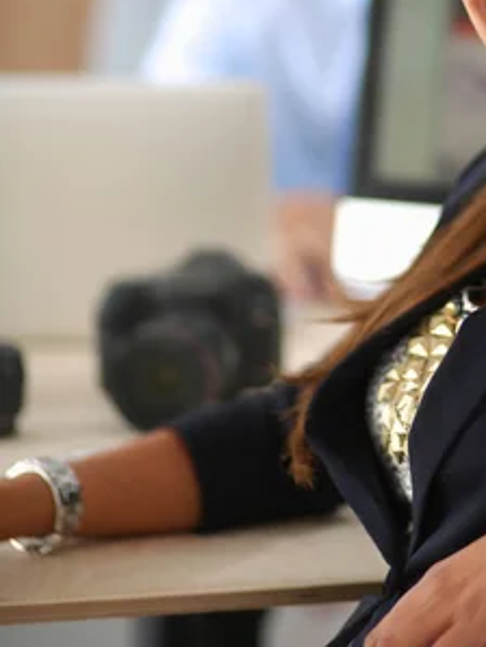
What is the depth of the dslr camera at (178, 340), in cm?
260.1
